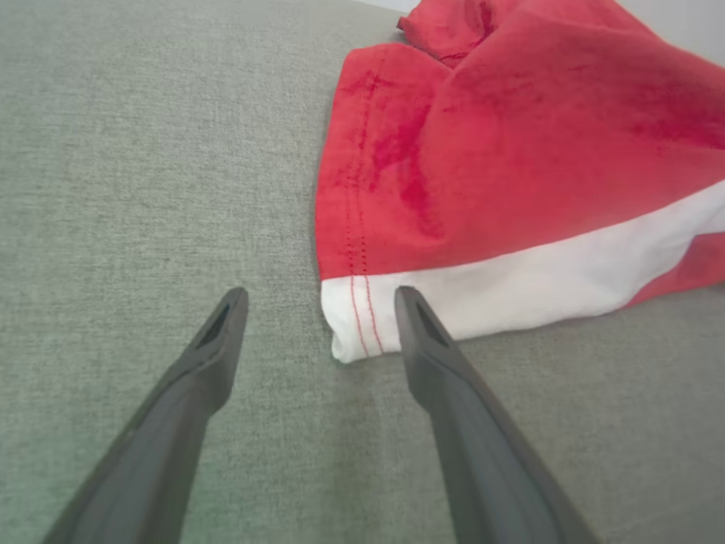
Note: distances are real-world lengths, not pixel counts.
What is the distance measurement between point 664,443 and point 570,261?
85 millimetres

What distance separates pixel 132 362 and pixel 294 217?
0.079 meters

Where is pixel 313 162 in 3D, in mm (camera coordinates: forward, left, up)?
(167, 22, 50)

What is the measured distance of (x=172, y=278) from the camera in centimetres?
11.7

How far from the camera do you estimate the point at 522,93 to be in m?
0.169

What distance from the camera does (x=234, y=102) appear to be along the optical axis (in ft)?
0.569

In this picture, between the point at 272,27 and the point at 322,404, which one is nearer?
the point at 322,404

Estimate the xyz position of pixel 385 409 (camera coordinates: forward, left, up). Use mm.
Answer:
(123, -8, -46)

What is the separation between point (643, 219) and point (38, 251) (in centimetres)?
24.0

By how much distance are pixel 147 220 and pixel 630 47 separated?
0.668ft

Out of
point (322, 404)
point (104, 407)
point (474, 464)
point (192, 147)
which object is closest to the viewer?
point (474, 464)

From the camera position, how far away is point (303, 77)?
206mm

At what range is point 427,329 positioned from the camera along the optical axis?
0.318 feet

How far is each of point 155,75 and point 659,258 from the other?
9.84 inches

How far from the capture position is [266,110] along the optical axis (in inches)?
6.97

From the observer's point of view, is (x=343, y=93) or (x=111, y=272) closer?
(x=111, y=272)

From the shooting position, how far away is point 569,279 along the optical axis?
0.541 feet

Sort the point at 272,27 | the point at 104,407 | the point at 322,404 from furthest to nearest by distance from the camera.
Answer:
the point at 272,27
the point at 322,404
the point at 104,407

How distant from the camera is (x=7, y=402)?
3.29 inches

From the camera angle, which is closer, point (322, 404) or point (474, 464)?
point (474, 464)

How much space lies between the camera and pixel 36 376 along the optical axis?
3.51 inches

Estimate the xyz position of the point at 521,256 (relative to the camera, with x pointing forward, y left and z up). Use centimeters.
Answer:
(16.2, -6.6, 0.6)

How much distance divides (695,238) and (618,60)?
9.1cm
